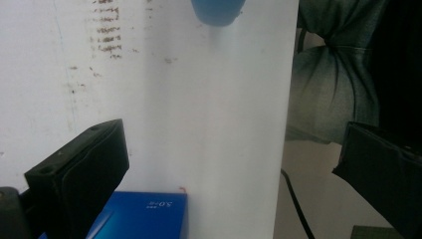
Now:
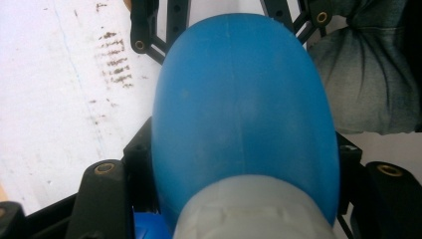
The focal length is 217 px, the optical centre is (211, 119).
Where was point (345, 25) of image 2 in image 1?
[323, 44]
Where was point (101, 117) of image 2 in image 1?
[79, 85]
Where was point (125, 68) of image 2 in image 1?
[116, 37]
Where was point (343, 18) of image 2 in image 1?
[322, 38]
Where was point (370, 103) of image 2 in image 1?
[340, 112]
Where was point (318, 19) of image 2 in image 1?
moved
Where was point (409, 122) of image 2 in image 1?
hidden
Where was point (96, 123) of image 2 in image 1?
[72, 92]
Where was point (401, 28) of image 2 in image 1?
[369, 49]
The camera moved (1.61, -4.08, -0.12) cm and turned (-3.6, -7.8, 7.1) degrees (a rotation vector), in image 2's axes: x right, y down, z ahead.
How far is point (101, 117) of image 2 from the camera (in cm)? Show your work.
Same point in image 1: (79, 85)
Lens distortion: small
Corrected for the turn = (79, 85) rotated by (3.6, 7.8, -7.1) degrees = (112, 88)
Parallax in y = 88 - 117 = -29 px
Pixels from centre = 88 - 119 = -31 px
Depth = (focal length · move down - pixels from centre · move ahead) / parallax = (217 · (-4.08) - (-31) · (-0.12)) / (-29) = (-885.36 - 3.72) / (-29) = -889.08 / (-29) = 30.7 cm
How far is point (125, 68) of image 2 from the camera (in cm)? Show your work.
Same point in image 1: (116, 37)
Lens distortion: small
Corrected for the turn = (116, 37) rotated by (3.6, 7.8, -7.1) degrees = (138, 36)
Parallax in y = 36 - 68 = -32 px
Pixels from centre = 36 - 119 = -83 px
Depth = (focal length · move down - pixels from centre · move ahead) / parallax = (217 · (-4.08) - (-83) · (-0.12)) / (-32) = (-885.36 - 9.96) / (-32) = -895.32 / (-32) = 28.0 cm
